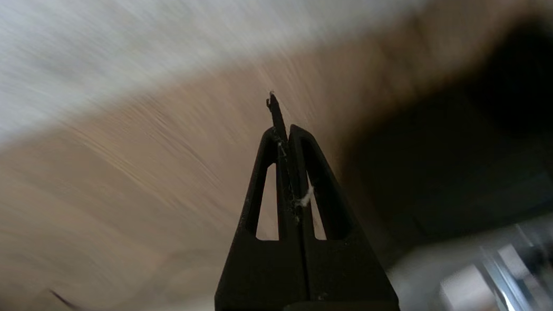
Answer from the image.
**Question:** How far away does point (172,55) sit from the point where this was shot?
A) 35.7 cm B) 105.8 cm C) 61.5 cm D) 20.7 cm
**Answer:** A

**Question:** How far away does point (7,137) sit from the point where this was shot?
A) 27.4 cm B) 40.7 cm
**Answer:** B

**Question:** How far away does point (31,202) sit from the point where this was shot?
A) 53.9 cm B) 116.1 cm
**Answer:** A

